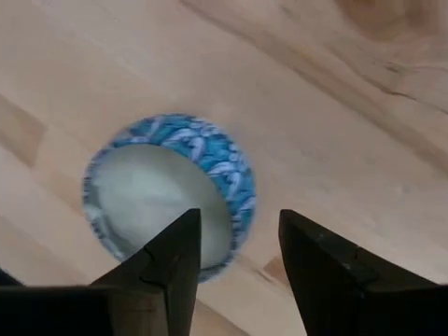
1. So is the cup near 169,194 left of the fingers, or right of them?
left
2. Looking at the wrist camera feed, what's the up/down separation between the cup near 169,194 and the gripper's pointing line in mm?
up by 12
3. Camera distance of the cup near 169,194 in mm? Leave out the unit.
101
